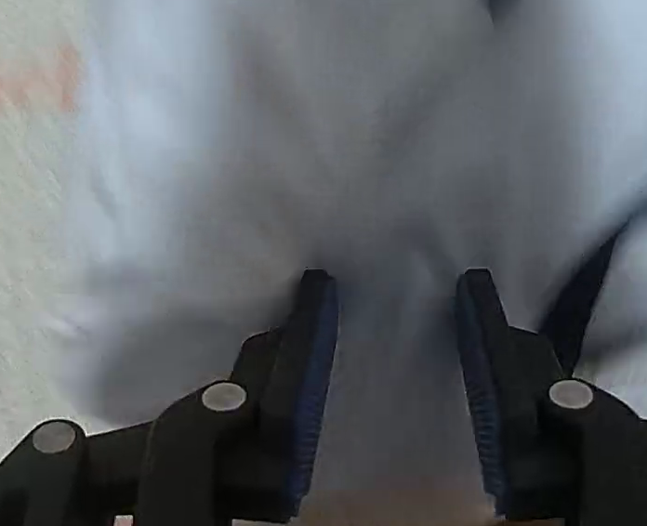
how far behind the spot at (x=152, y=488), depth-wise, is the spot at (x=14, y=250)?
9.2 centimetres

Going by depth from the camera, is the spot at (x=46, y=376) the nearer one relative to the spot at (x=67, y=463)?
no

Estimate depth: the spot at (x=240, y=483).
7.9 centimetres

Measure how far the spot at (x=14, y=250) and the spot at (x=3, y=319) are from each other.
2.2 centimetres

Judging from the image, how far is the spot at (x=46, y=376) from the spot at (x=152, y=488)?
10.6 centimetres

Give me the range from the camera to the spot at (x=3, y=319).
15.9 centimetres

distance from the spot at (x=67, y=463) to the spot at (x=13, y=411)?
10.0 centimetres

